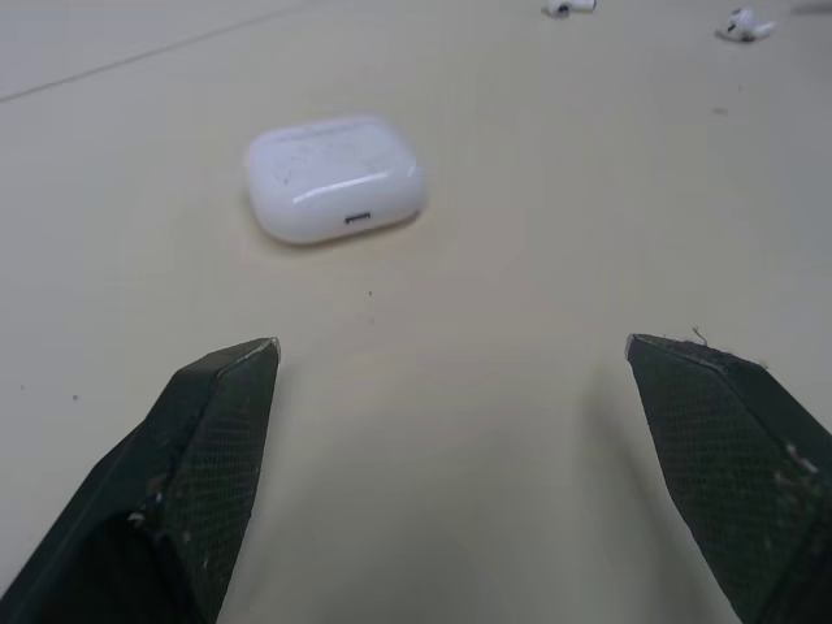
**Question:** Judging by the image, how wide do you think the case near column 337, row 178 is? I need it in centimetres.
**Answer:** Edge to edge, the case near column 337, row 178 spans 4.8 centimetres.

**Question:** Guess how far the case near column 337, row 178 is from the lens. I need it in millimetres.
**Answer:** The case near column 337, row 178 is at a depth of 141 millimetres.

